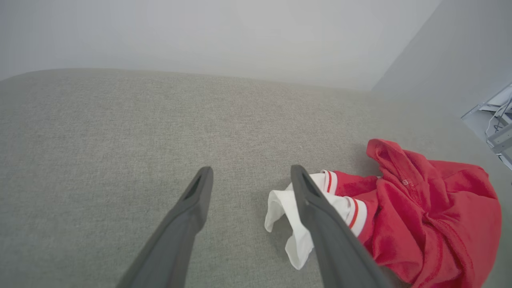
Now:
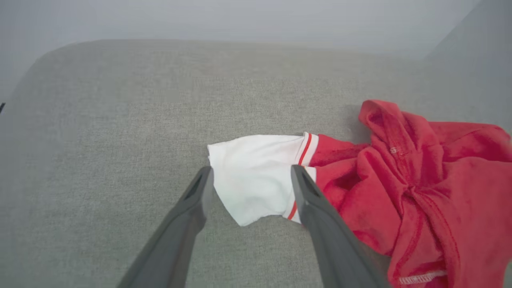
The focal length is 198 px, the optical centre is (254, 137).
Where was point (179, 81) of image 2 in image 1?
[142, 104]
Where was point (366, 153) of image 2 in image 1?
moved
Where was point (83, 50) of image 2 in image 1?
[47, 74]
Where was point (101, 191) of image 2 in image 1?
[49, 209]
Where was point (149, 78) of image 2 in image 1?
[112, 101]
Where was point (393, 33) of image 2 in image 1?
[340, 70]
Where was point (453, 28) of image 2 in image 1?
[389, 66]
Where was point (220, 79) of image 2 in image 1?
[182, 103]
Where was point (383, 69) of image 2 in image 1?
[328, 97]
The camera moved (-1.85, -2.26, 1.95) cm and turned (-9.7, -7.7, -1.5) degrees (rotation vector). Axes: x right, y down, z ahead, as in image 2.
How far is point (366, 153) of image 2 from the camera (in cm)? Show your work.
Same point in image 1: it moved, so can't triangulate
Depth ≈ 18.8 cm
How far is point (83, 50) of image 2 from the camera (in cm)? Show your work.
Same point in image 1: (47, 74)
Lens distortion: too large to triangulate
Depth ≈ 29.7 cm
